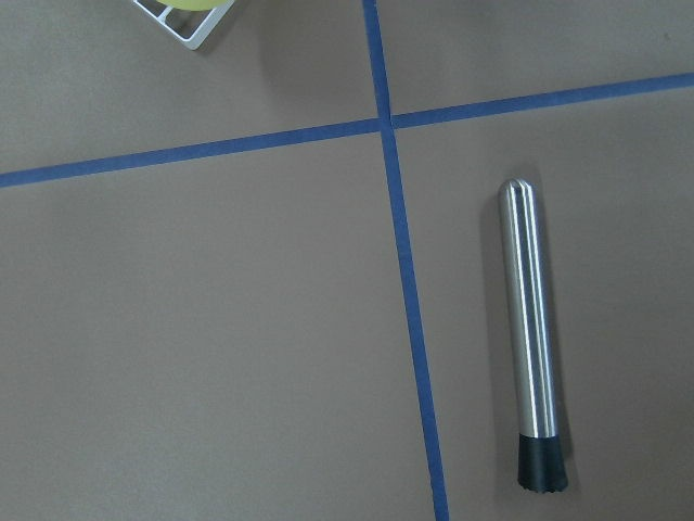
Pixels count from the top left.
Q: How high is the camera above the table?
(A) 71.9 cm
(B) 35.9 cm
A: B
